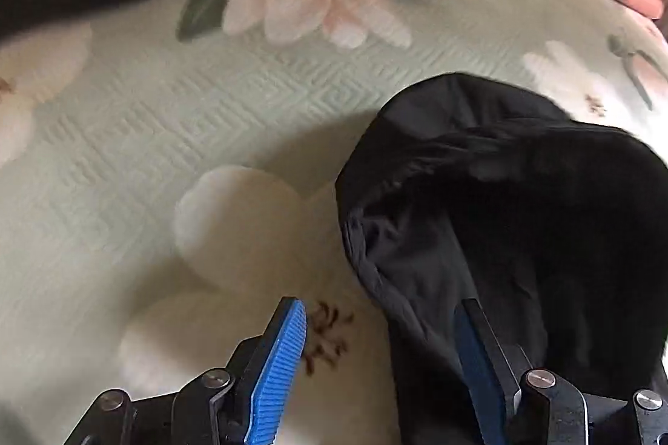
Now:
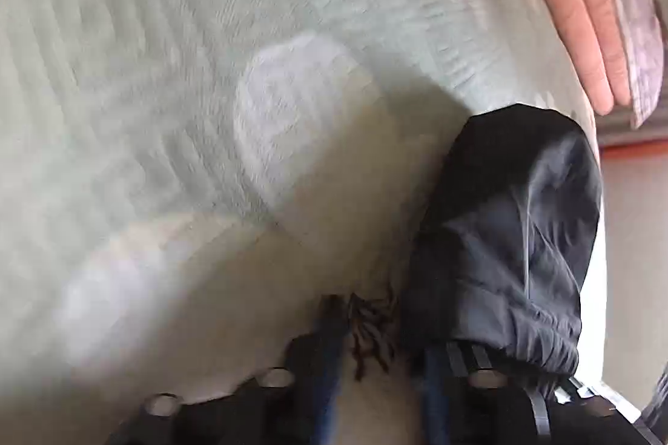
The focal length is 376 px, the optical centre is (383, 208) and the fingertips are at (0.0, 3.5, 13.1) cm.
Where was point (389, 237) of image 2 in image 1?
[311, 271]
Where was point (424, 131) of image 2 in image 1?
[328, 179]
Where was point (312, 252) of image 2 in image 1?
[242, 295]
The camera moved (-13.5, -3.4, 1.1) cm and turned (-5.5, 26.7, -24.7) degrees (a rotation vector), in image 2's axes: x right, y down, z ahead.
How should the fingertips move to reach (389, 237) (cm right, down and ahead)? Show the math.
Match in image 1: (311, 271)
Lens distortion: small
With the camera's turn undone = (311, 271) rotated by (5.5, -26.7, 24.7) degrees = (83, 158)
Disparity in x = 83 − 389 = -306 px
Pixels from centre = 83 − 383 = -300 px
Depth = (focal length × move right − pixels from centre × move ahead) / disparity = (376 × (-13.5) − (-300) × 1.1) / (-306) = (-5076 − (-330)) / (-306) = -4746 / (-306) = 15.5 cm
Right of the camera = (x − centre x) × depth / focal length = (389 − 383) × 15.5 / 376 = 0.2 cm
Down from the camera = (y − centre y) × depth / focal length = (237 − 208) × 15.5 / 376 = 1.2 cm
Offset = (right, down, depth) − fingertips = (0.2, 1.2, 15.5) − (0.0, 3.5, 13.1) = (0.2, -2.3, 2.4) cm
Between the fingers? no
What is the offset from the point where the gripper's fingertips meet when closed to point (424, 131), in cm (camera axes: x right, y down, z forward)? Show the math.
Match in image 1: (328, 179)
Lens distortion: small
With the camera's turn undone = (328, 179) rotated by (5.5, -26.7, 24.7) degrees = (155, 66)
Disparity in x = 155 − 424 = -269 px
Pixels from centre = 155 − 383 = -228 px
Depth = (focal length × move right − pixels from centre × move ahead) / disparity = (376 × (-13.5) − (-228) × 1.1) / (-269) = (-5076 − (-250.8)) / (-269) = -4825.2 / (-269) = 17.9 cm
Right of the camera = (x − centre x) × depth / focal length = (424 − 383) × 17.9 / 376 = 2.0 cm
Down from the camera = (y − centre y) × depth / focal length = (131 − 208) × 17.9 / 376 = -3.7 cm
Offset = (right, down, depth) − fingertips = (2.0, -3.7, 17.9) − (0.0, 3.5, 13.1) = (2.0, -7.2, 4.8) cm
Between the fingers? no
